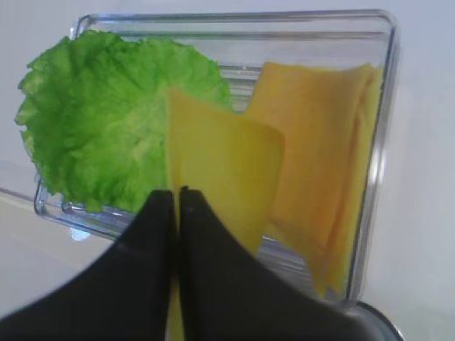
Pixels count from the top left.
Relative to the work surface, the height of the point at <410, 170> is 0 inches.
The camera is 10 inches above the work surface.
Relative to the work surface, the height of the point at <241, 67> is 1 inch.
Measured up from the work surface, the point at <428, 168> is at 0 inches.
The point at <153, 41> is 2 inches above the work surface.
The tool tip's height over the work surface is 6 inches.
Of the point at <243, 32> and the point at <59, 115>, the point at <243, 32> is lower.
